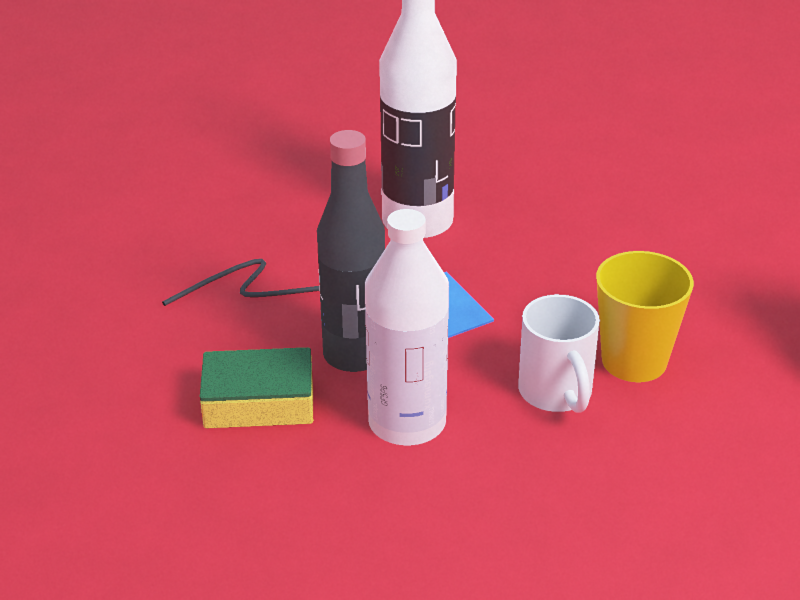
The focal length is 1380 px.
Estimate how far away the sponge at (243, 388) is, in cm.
119.5
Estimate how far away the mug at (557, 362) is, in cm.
122.5
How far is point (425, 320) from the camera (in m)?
1.12
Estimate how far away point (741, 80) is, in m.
1.71
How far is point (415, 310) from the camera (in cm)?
110.7
